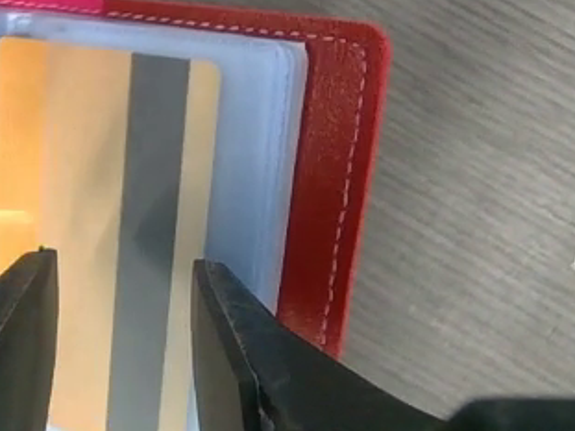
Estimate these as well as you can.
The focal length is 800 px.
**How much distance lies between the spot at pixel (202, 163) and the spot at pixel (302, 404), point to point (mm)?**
83 millimetres or so.

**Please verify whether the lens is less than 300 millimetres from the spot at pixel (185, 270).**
Yes

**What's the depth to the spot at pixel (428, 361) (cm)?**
The depth is 18.8 centimetres.

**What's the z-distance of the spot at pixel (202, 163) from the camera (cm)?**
Depth: 15.8 centimetres.

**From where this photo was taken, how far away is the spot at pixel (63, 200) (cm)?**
The spot at pixel (63, 200) sits about 16.5 centimetres away.

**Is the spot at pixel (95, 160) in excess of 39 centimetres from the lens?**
No

